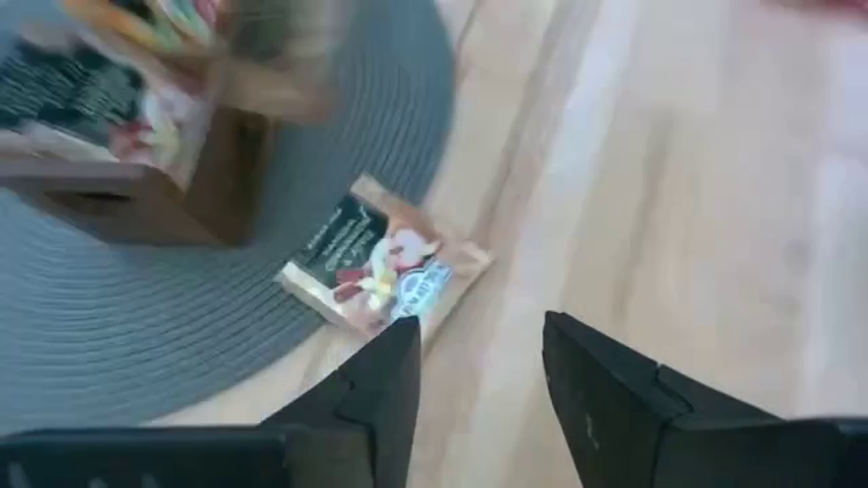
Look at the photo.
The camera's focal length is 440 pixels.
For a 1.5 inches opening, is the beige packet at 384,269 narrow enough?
no

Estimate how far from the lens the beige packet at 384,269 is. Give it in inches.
8.6

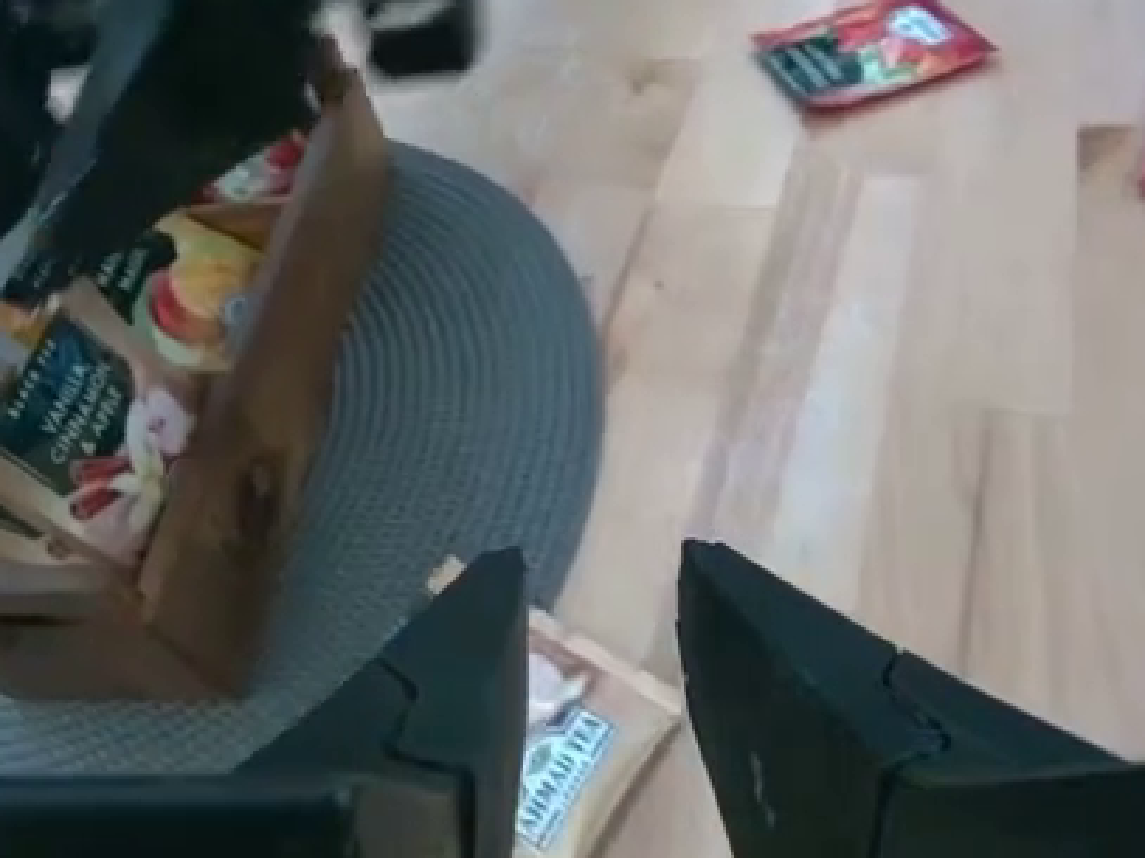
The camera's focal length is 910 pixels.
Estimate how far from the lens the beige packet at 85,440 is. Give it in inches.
9.9

